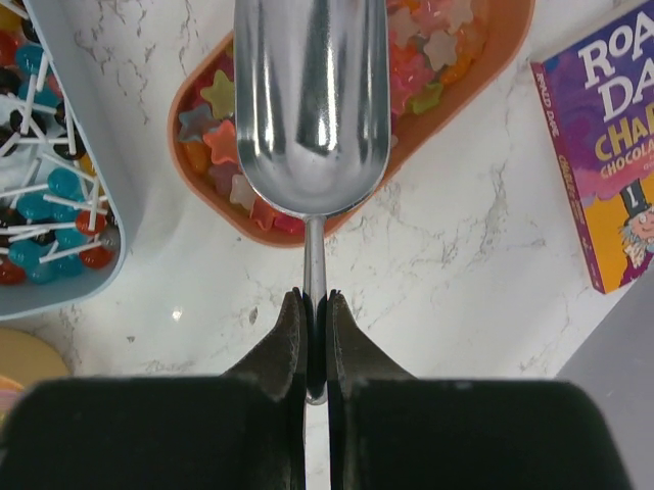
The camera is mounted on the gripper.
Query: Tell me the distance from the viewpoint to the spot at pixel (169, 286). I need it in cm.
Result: 25.3
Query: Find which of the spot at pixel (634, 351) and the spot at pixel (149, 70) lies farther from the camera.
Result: spot at pixel (634, 351)
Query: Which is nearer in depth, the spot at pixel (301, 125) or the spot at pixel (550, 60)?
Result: spot at pixel (301, 125)
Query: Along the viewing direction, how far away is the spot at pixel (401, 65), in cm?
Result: 21.4
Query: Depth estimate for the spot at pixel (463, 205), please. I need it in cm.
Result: 27.5
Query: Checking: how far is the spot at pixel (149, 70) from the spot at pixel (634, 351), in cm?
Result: 45.8
